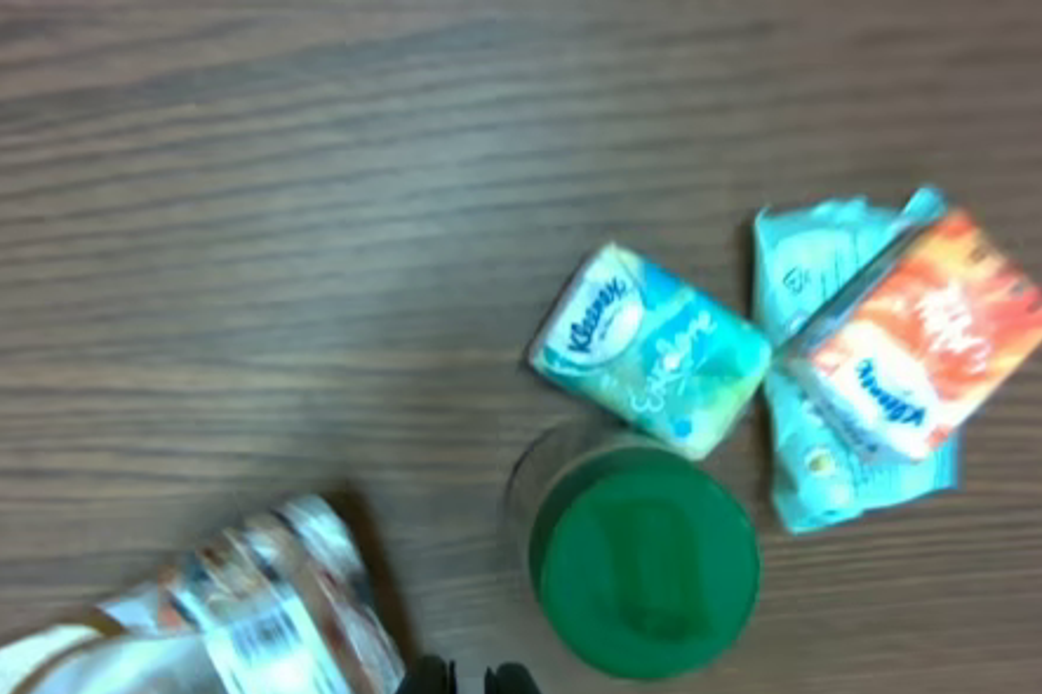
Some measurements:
> How wide does the hand have to open to take the green lid? Tell me briefly.
The real width of the green lid is roughly 69 mm.
> How far does the camera sit from the green lid? Tell me briefly.
Along the camera's viewing axis, the green lid is 219 mm out.
